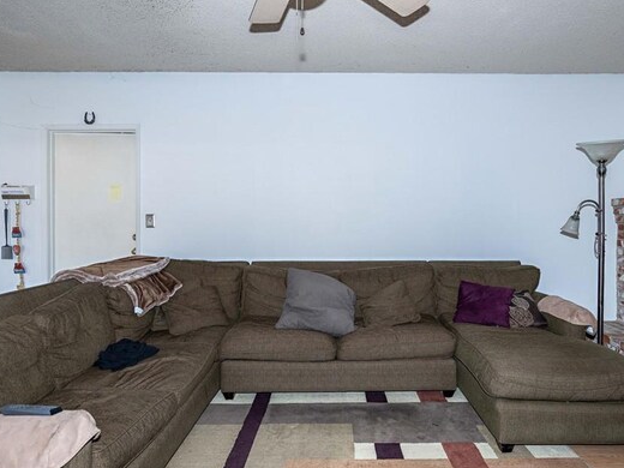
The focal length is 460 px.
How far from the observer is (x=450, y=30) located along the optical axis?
3.15 m

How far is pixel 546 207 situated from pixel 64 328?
12.7 ft

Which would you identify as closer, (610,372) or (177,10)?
(610,372)

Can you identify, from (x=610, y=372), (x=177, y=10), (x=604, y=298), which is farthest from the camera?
(x=604, y=298)

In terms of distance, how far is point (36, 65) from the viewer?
410cm

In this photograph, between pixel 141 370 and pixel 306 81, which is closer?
pixel 141 370

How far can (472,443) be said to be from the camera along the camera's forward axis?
251 centimetres

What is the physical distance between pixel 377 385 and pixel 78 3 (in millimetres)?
3091

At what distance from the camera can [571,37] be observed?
322cm

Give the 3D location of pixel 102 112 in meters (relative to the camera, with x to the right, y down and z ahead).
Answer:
(-1.89, -1.10, 4.27)

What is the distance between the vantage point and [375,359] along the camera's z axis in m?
3.12

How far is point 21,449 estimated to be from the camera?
1.50 m

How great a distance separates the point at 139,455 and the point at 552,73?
4.27 meters

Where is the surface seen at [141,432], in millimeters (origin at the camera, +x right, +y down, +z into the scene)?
(-701, 818, 1932)

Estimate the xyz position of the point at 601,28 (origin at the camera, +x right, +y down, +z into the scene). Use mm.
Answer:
(1988, -1411, 3044)

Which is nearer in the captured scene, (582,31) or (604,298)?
(582,31)

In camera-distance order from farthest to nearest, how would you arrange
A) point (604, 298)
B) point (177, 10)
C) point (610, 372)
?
point (604, 298) → point (177, 10) → point (610, 372)

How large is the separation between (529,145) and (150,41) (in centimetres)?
329

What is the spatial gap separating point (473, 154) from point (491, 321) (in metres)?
1.59

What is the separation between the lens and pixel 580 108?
4.05 meters

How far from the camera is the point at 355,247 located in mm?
4152

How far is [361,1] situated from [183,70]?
1979mm

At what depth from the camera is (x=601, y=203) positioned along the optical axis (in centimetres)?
369
